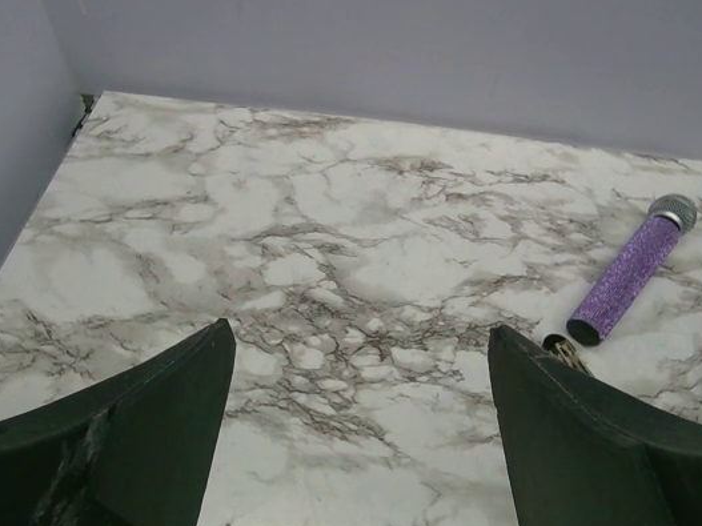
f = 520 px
(1) What's the z-distance of pixel [41, 298] from the camera?
Solution: About 0.478 m
(2) Looking at this photo, what's the depth of pixel [121, 448]?
Solution: About 0.087 m
(3) So how far away from us is pixel [478, 44] in this picture?
Solution: About 0.599 m
(4) Report the depth value at pixel [597, 72].
Solution: About 0.611 m
(5) I want to know how far pixel [664, 9] is from the camera.
Solution: About 0.549 m
